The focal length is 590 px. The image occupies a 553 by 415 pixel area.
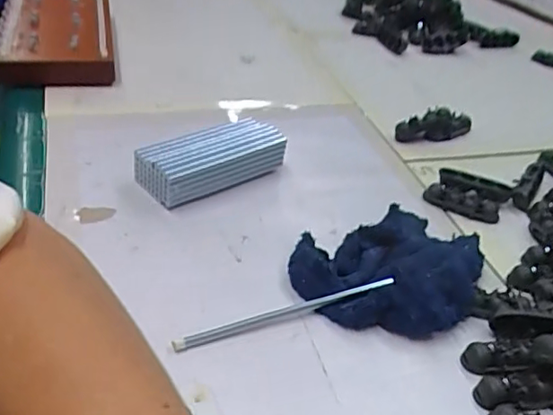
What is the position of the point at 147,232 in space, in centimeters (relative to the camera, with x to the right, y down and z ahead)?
(-9.6, 1.8, 44.1)

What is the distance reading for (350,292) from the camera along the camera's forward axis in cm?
39.3

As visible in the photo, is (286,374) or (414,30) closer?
(286,374)

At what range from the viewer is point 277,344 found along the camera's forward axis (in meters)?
0.363

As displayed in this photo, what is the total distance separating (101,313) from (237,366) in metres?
0.141

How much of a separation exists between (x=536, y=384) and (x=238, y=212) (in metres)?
0.245

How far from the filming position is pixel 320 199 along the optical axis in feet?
1.659

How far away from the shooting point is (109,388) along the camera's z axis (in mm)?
197

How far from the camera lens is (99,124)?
1.892 feet

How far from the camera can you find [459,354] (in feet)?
1.211

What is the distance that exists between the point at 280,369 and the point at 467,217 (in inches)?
9.30

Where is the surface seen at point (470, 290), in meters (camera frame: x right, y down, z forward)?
(0.134, 0.057, 0.403)

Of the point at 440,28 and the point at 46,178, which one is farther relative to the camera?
the point at 440,28

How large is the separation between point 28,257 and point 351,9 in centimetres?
80.3

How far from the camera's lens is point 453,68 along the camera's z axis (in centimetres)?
81.7

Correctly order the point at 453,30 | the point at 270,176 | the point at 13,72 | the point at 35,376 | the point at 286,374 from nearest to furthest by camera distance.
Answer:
the point at 35,376, the point at 286,374, the point at 270,176, the point at 13,72, the point at 453,30

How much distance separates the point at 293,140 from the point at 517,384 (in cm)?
33.3

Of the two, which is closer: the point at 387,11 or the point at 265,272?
the point at 265,272

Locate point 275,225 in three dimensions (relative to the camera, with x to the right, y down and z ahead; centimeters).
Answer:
(-0.1, 1.4, 46.5)

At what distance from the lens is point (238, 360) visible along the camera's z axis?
0.352 meters

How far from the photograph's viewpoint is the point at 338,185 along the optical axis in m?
0.529

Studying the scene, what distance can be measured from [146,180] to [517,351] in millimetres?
298

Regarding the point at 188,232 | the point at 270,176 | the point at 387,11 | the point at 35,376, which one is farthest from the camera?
the point at 387,11
